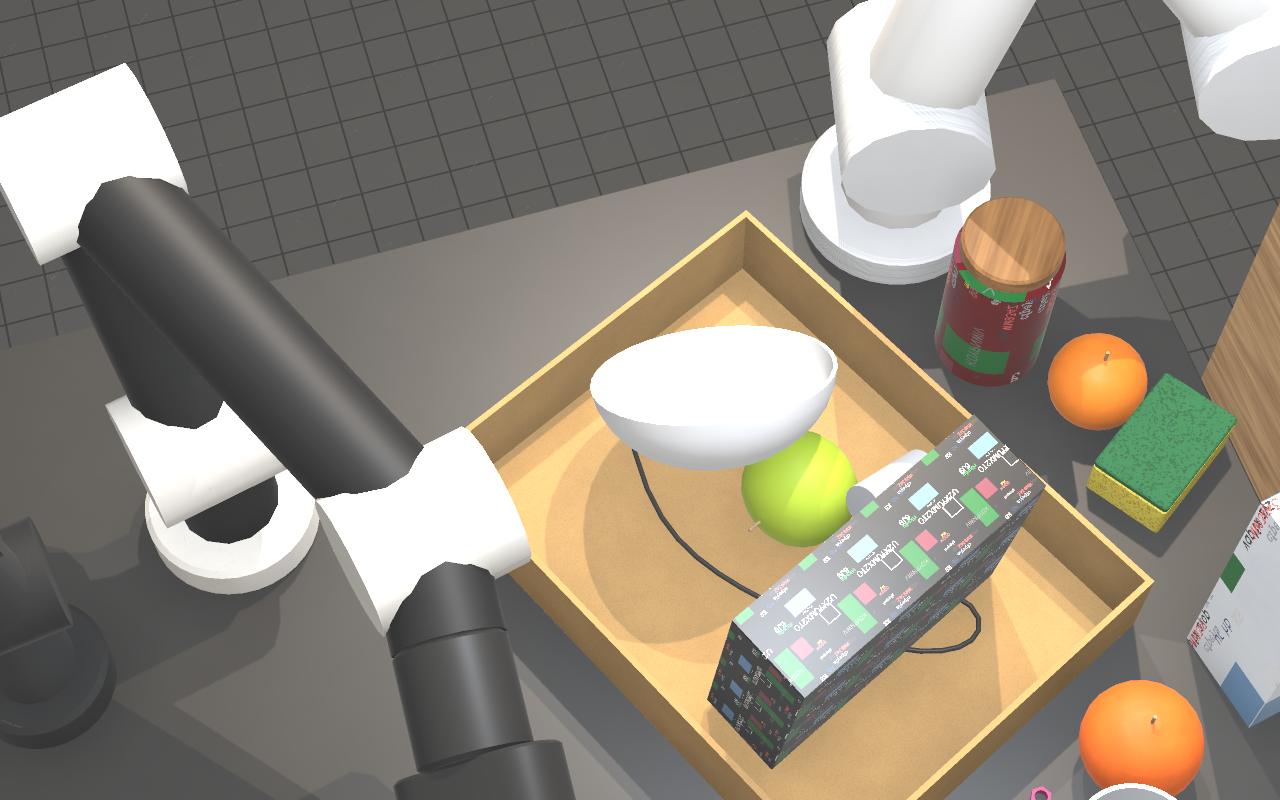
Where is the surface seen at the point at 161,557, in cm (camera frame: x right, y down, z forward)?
(-33.9, 11.2, 160.1)

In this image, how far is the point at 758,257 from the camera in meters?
1.684

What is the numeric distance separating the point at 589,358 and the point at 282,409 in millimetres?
349

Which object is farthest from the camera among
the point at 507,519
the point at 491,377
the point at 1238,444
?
the point at 1238,444

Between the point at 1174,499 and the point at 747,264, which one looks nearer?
the point at 1174,499

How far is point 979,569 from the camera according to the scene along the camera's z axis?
152.0 centimetres

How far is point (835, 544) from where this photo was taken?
141.5 centimetres

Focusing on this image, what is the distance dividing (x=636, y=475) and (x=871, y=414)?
180 mm

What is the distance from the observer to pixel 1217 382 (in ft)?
7.879

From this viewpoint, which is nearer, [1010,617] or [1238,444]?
[1010,617]

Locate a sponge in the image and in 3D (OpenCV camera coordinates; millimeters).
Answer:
[1161, 452], at (370, 37, 1601)

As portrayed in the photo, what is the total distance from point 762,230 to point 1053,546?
309mm

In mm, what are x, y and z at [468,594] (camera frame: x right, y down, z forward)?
(-100, 114, 1320)

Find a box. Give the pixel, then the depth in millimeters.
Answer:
(871, 590), 1404 millimeters

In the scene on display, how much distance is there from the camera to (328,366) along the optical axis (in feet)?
4.414

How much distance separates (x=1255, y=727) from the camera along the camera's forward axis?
60.91 inches

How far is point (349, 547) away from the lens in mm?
1304

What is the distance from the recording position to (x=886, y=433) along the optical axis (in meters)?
1.652

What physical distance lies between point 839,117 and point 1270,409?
33.93 inches
